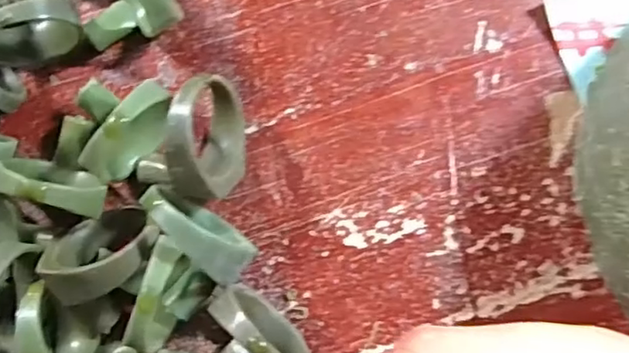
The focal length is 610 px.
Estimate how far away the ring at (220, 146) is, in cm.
14.5
